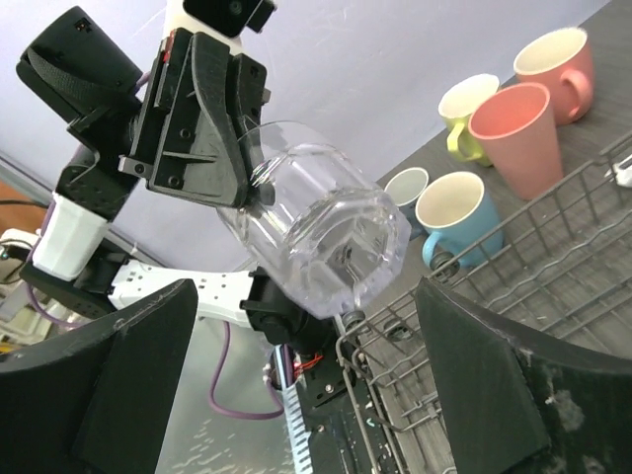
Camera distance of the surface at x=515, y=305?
43.1 centimetres
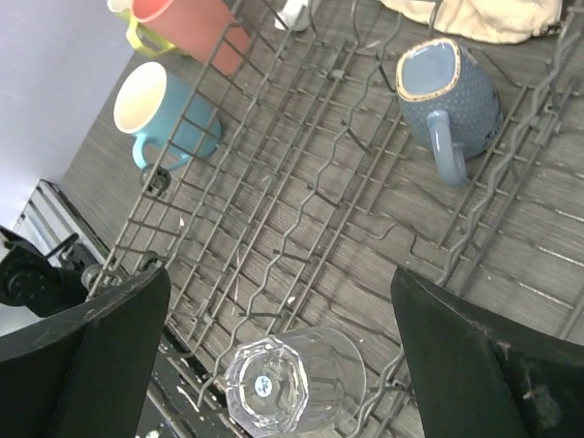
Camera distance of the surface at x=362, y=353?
33.6 centimetres
